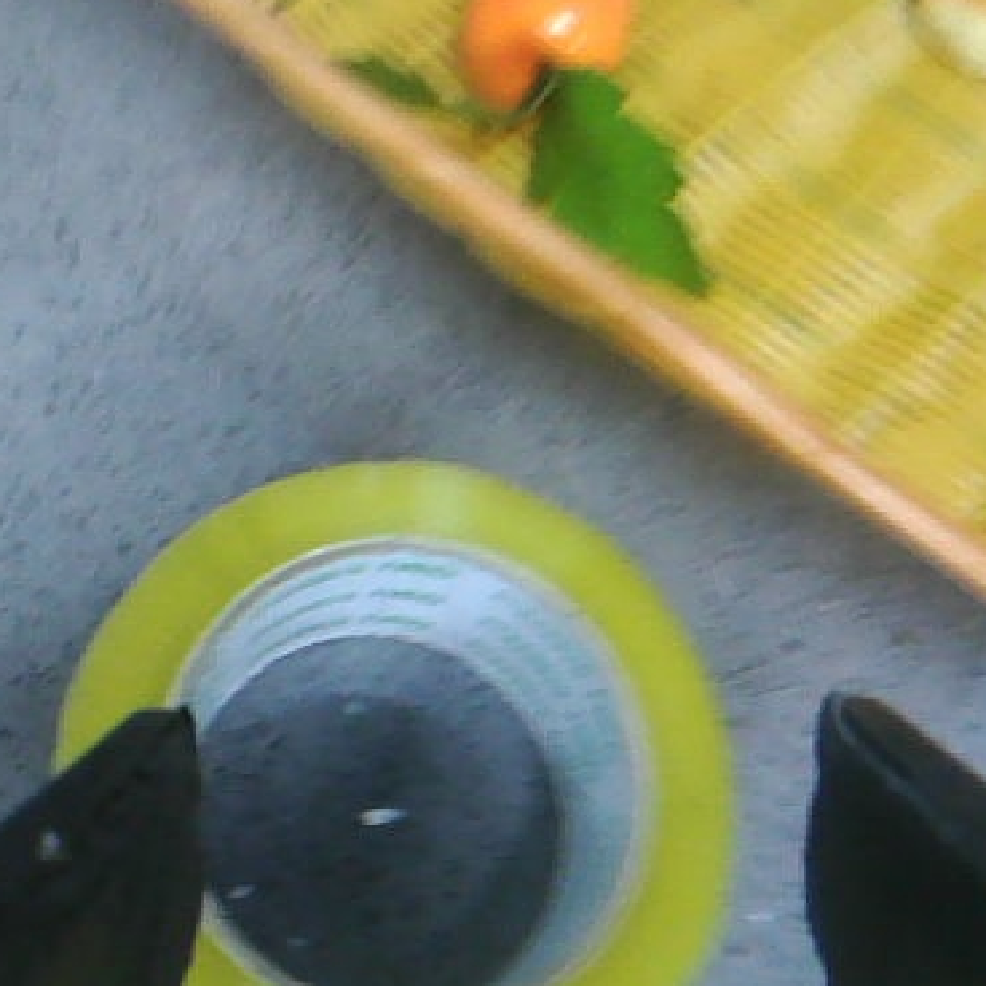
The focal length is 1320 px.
How far is the carrot from the end of the gripper fingers (millimeters)?
Answer: 239 mm
